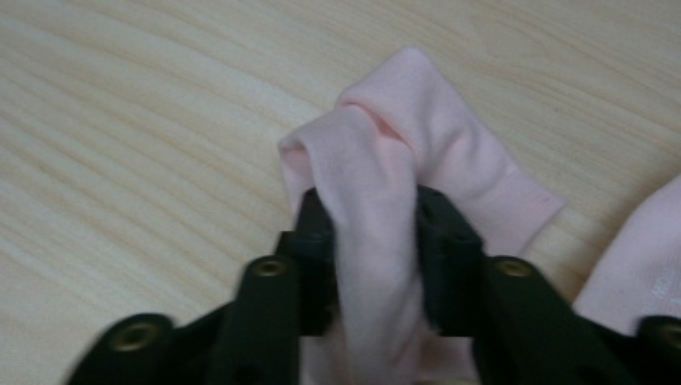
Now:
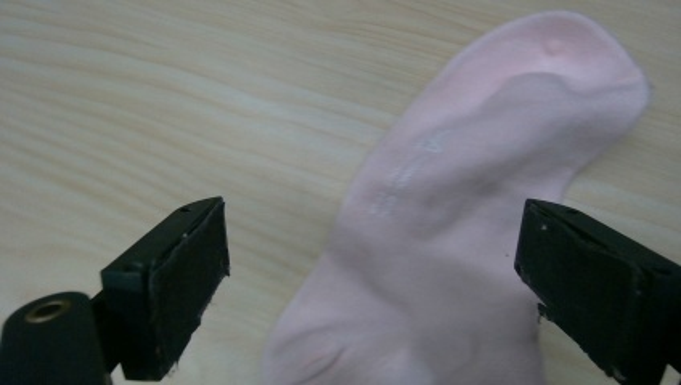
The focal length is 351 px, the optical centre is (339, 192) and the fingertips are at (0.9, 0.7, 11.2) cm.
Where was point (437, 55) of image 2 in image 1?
[645, 141]
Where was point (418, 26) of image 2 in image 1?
[619, 95]
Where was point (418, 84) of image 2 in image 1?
[618, 177]
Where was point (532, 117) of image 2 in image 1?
out of view
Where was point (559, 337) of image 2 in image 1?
out of view
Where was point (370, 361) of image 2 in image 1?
out of view
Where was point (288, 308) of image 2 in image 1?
out of view
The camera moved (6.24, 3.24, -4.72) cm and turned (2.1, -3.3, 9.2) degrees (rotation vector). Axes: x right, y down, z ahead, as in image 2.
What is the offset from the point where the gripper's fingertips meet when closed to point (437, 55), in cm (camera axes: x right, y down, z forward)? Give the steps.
Match in image 1: (645, 141)
Lens distortion: small
Without the rotation = (645, 141) rotated by (-2.1, 3.3, -9.2) degrees = (668, 100)
Disparity in x = 668 - 437 = 231 px
Pixels from centre = 668 - 339 = 329 px
Depth = (focal length * move right - pixels from centre * move ahead) / disparity = (351 * 6.24 - 329 * (-4.72)) / 231 = (2190.24 - (-1552.88)) / 231 = 3743.12 / 231 = 16.2 cm
Right of the camera = (x - centre x) * depth / focal length = (437 - 339) * 16.2 / 351 = 4.5 cm
Down from the camera = (y - centre y) * depth / focal length = (55 - 192) * 16.2 / 351 = -6.3 cm
Offset = (right, down, depth) - fingertips = (4.5, -6.3, 16.2) - (0.9, 0.7, 11.2) = (3.6, -7.0, 5.0) cm
Between the fingers? no
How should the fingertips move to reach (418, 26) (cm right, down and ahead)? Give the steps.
Match in image 1: (619, 95)
Lens distortion: small
Without the rotation = (619, 95) rotated by (-2.1, 3.3, -9.2) degrees = (631, 58)
Disparity in x = 631 - 418 = 213 px
Pixels from centre = 631 - 339 = 292 px
Depth = (focal length * move right - pixels from centre * move ahead) / disparity = (351 * 6.24 - 292 * (-4.72)) / 213 = (2190.24 - (-1378.24)) / 213 = 3568.48 / 213 = 16.8 cm
Right of the camera = (x - centre x) * depth / focal length = (418 - 339) * 16.8 / 351 = 3.8 cm
Down from the camera = (y - centre y) * depth / focal length = (26 - 192) * 16.8 / 351 = -7.9 cm
Offset = (right, down, depth) - fingertips = (3.8, -7.9, 16.8) - (0.9, 0.7, 11.2) = (2.9, -8.6, 5.6) cm
Between the fingers? no
